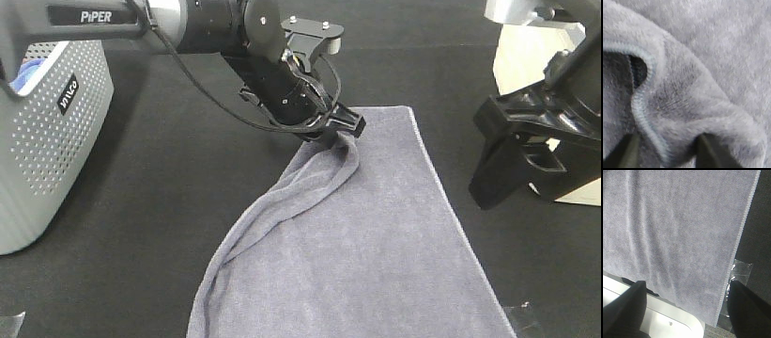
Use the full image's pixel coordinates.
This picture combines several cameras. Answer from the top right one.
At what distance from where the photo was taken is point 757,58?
17.3 centimetres

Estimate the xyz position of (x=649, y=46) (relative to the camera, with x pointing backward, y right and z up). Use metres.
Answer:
(-0.131, -0.018, 0.019)

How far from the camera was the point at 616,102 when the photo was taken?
14.4cm

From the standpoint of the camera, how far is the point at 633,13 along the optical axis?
0.462ft

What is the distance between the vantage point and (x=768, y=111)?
17.0cm

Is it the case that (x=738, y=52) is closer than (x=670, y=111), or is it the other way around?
(x=670, y=111)

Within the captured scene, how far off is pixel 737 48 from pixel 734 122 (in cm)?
5.4

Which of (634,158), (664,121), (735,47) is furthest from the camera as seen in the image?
(735,47)

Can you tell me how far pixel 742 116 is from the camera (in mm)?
144

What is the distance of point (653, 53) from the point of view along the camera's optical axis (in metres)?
0.131

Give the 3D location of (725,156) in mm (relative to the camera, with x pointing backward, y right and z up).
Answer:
(-97, 13, -26)

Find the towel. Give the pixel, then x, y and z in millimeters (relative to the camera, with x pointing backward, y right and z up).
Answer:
[755,46], at (-174, 43, 24)

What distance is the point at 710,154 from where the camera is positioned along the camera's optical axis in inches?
4.12

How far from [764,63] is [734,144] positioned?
62 mm

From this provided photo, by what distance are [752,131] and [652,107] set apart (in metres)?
0.053

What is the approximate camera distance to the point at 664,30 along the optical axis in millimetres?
162

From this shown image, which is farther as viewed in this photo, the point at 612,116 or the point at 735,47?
the point at 735,47

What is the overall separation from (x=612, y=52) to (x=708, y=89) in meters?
0.056
